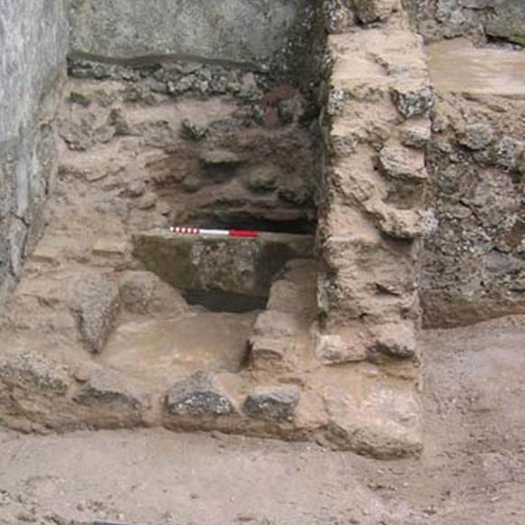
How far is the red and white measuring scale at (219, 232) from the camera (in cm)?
471.5
